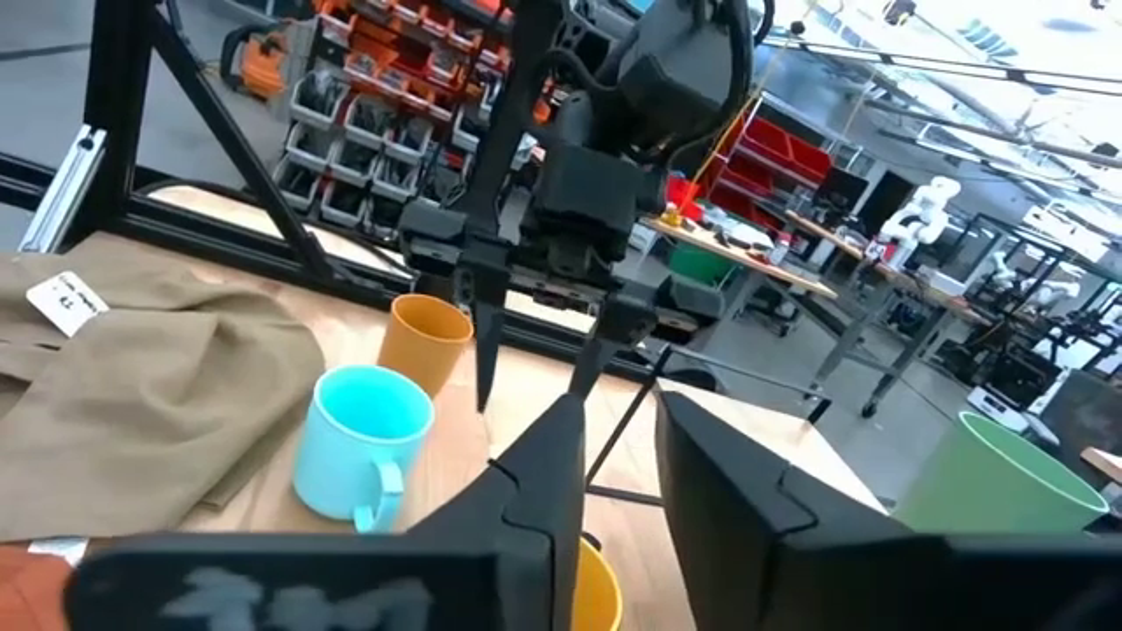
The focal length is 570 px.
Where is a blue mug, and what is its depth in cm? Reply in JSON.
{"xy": [372, 412], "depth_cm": 44.1}
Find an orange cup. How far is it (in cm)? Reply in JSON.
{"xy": [426, 339], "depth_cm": 49.6}
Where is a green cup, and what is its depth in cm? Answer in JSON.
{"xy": [991, 488], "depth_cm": 33.0}
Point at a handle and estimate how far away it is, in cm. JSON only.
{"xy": [369, 514], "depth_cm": 39.0}
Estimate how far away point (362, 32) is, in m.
2.037
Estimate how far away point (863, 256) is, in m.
3.386
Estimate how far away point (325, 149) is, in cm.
207.9
